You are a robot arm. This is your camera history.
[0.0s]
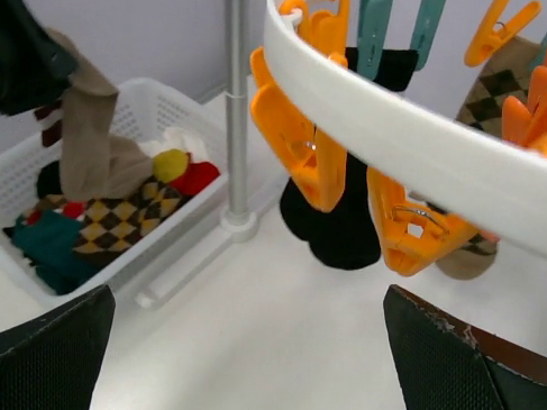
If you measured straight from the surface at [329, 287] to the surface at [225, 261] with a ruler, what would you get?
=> about 15.3 cm
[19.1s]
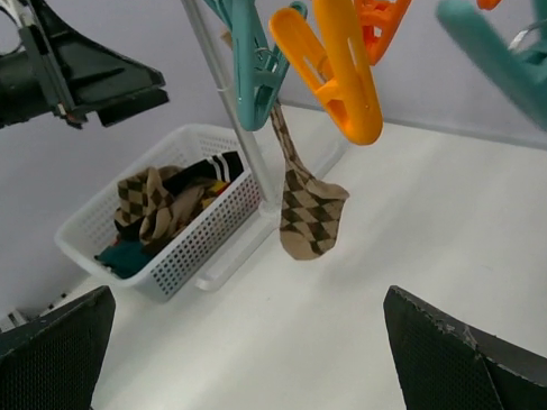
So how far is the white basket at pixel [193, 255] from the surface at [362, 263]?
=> about 25.5 cm
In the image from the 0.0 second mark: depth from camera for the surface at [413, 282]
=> about 62.0 cm
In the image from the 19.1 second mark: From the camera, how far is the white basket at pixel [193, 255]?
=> about 67.8 cm
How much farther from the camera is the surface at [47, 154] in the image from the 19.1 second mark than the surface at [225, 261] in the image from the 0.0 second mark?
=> 14.4 cm
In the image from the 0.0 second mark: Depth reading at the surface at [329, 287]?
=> about 61.1 cm
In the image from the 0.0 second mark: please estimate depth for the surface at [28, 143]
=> about 61.6 cm
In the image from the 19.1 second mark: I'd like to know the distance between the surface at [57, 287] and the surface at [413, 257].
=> about 67.3 cm
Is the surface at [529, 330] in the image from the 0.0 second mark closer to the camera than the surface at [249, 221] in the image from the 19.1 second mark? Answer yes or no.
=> yes
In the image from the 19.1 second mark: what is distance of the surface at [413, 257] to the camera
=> about 60.7 cm
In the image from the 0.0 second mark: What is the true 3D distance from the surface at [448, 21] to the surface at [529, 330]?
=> about 42.8 cm
